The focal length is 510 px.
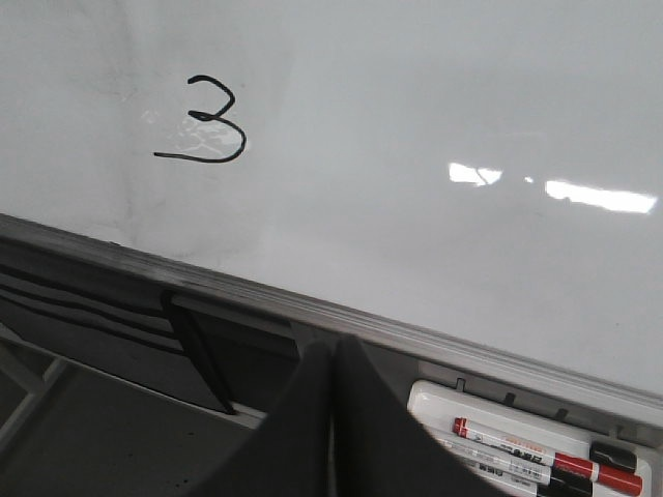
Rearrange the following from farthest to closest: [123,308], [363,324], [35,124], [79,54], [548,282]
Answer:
[123,308] > [35,124] > [79,54] > [363,324] > [548,282]

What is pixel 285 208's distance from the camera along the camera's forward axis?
339 millimetres

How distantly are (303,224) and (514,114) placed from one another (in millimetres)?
145

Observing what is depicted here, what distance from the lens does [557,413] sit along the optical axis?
0.408 meters

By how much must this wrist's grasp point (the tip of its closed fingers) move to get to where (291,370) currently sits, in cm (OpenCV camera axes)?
(-4.9, 11.3, 43.9)

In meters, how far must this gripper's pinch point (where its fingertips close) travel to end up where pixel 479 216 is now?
0.204

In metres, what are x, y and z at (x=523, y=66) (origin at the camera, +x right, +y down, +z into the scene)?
(0.101, -0.092, 0.275)

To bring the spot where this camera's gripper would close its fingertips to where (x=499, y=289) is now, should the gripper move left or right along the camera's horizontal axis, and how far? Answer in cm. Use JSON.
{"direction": "right", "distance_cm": 9.7}

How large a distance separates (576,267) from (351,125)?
6.07 inches

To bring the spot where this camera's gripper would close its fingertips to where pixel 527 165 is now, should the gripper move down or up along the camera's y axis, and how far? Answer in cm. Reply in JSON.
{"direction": "up", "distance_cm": 7.2}

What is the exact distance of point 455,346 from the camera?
31.5 centimetres

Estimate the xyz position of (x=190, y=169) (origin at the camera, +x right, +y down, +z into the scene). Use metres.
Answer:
(-0.103, -0.048, 0.359)

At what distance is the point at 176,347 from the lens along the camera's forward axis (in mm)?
574

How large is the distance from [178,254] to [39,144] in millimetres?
145

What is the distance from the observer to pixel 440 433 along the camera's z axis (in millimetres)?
431

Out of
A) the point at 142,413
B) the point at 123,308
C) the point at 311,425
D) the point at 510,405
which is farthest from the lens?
the point at 142,413

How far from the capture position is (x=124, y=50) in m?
0.359

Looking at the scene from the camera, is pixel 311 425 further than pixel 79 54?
No

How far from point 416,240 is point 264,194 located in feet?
0.351

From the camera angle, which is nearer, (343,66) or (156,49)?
(343,66)

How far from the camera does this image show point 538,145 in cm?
28.1

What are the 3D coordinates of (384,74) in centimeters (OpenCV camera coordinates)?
(2.9, -9.7, 30.1)

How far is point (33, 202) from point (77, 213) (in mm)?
44

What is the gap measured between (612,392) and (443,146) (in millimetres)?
171

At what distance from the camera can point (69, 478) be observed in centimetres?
112.3

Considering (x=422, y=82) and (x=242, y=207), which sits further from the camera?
(x=242, y=207)

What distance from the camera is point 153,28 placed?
34.8 cm
